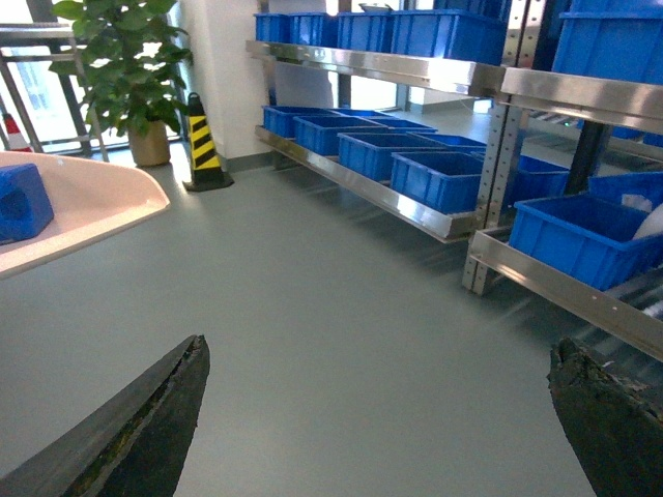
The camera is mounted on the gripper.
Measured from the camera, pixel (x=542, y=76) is 113.7 cm away.
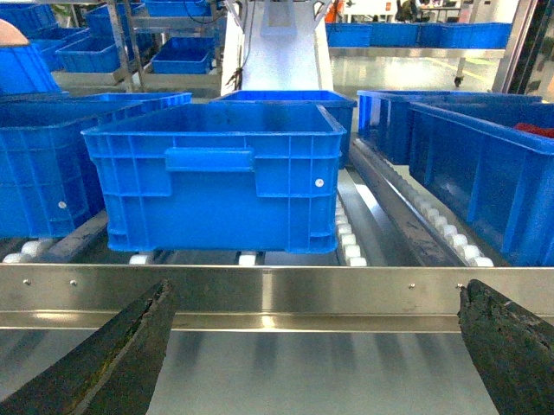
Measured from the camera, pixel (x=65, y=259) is 43.0 cm away.
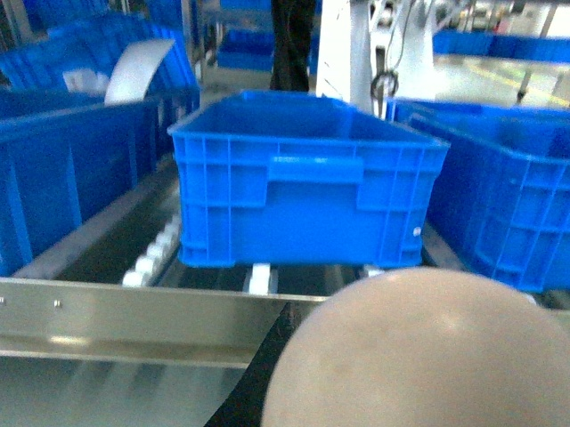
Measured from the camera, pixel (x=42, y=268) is 39.1 cm away.
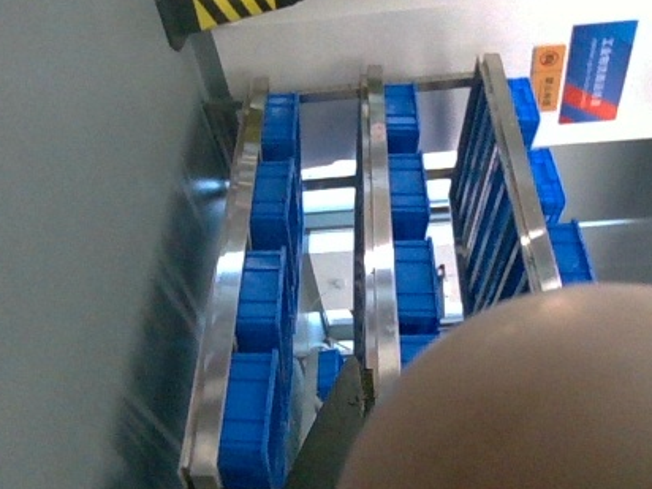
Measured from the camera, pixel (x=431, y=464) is 7.3 cm away.
